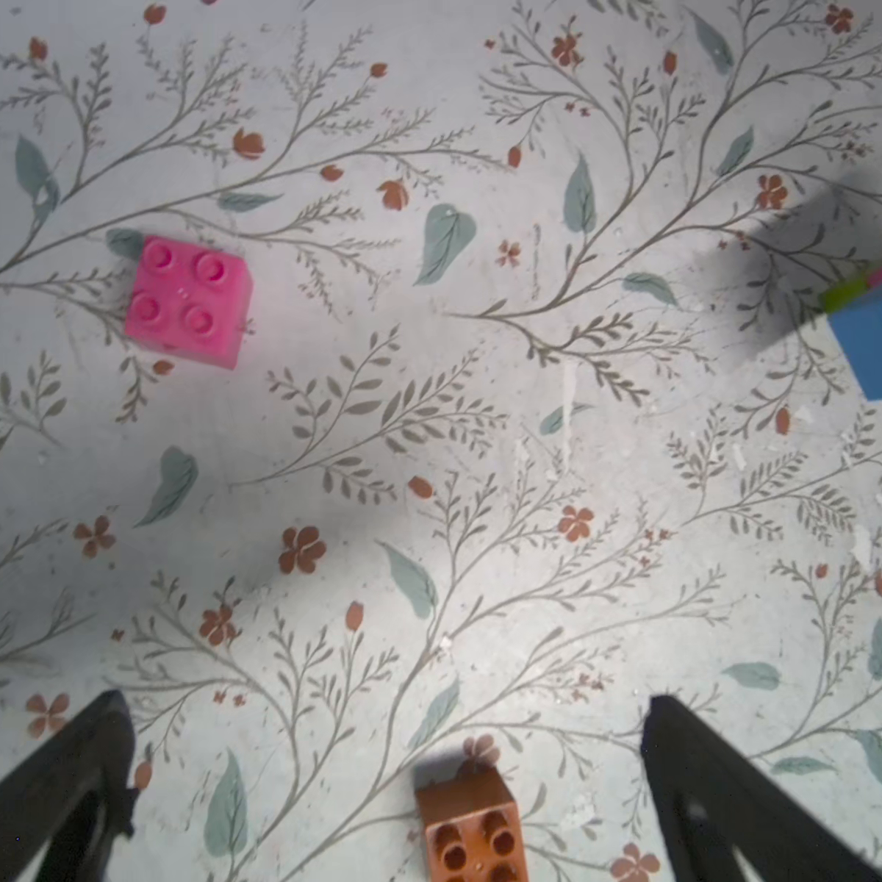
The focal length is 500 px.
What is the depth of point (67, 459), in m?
0.167
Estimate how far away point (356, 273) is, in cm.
18.6
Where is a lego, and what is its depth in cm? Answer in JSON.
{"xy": [189, 304], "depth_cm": 15.8}
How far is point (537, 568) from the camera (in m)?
0.188
